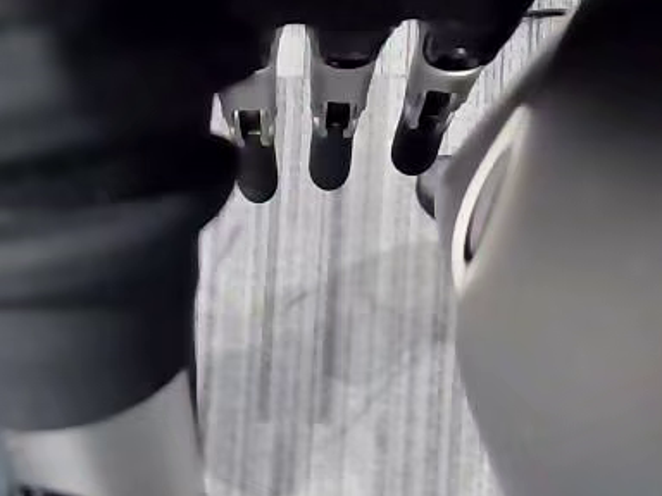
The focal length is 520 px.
Query: farther from camera: the surface at (156,479) than the surface at (537,286)?
Options: No | Yes
Result: No
Query: Identify whichever of the surface at (188,338) and the surface at (607,355) lies farther from the camera.
Options: the surface at (607,355) | the surface at (188,338)
Result: the surface at (607,355)
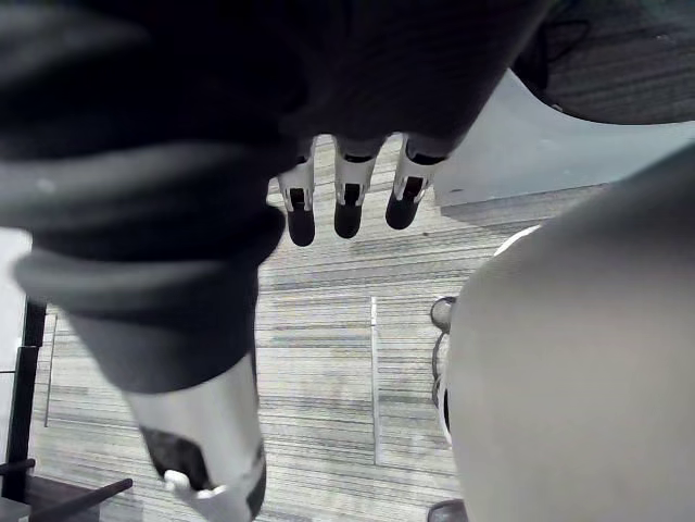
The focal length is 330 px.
Query: farther from camera: the surface at (234,456) than the surface at (577,61)?
Options: Yes | No
Result: No
Query: Identify whichever of the surface at (572,195) and the surface at (447,24) lies farther from the camera.
Options: the surface at (572,195) | the surface at (447,24)
Result: the surface at (572,195)
